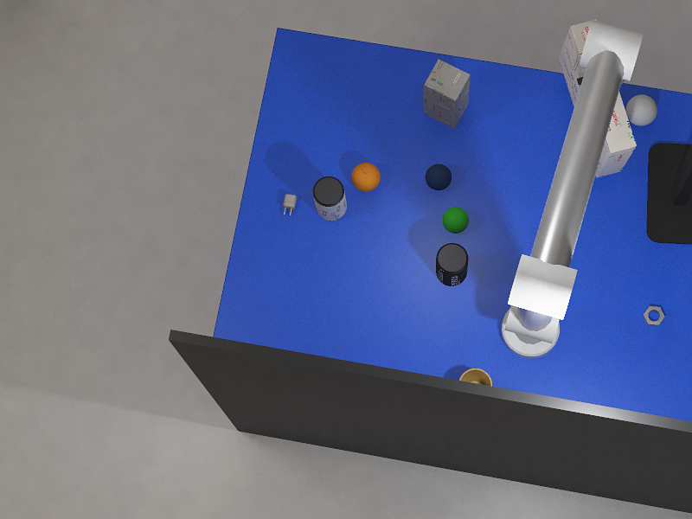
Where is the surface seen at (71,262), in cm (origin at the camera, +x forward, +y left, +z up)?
(452.5, 71.7, -0.8)

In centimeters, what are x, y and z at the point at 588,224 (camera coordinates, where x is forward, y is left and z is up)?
(369.0, -51.7, 7.5)

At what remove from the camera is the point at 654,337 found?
11.895ft

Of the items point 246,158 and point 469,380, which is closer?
point 469,380

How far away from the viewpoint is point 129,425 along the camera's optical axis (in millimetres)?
4417

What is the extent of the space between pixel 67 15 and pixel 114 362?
3.175ft

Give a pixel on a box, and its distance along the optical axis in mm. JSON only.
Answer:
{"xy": [446, 93], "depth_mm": 3575}

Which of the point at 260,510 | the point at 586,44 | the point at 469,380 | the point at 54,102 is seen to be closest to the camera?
the point at 586,44

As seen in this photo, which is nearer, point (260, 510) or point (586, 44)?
point (586, 44)

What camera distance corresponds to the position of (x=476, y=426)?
140.29 inches

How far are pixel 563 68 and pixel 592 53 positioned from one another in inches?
18.52

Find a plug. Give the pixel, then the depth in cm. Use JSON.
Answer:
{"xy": [289, 202], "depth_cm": 370.9}

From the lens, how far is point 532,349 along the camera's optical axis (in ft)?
11.80

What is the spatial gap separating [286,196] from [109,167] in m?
1.01

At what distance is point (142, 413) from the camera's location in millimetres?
4422

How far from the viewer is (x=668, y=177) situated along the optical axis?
3696 mm

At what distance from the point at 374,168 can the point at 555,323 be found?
1.784ft

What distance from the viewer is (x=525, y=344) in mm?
3599

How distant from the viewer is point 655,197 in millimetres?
3687
